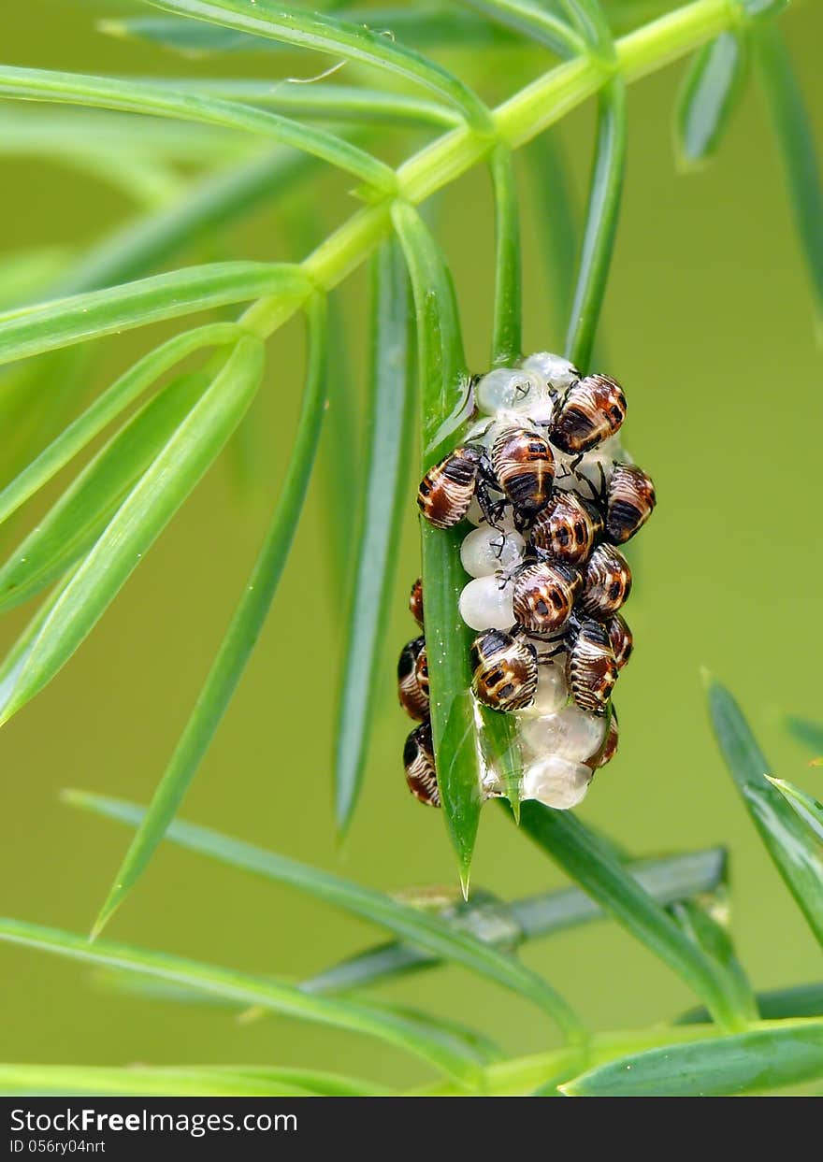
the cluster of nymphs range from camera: 0.029 m
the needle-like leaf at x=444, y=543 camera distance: 0.031 m
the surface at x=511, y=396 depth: 0.031 m
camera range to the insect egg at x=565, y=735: 0.031 m
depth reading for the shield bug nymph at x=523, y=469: 0.030 m
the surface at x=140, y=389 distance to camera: 0.032 m
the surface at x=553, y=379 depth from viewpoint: 0.032 m
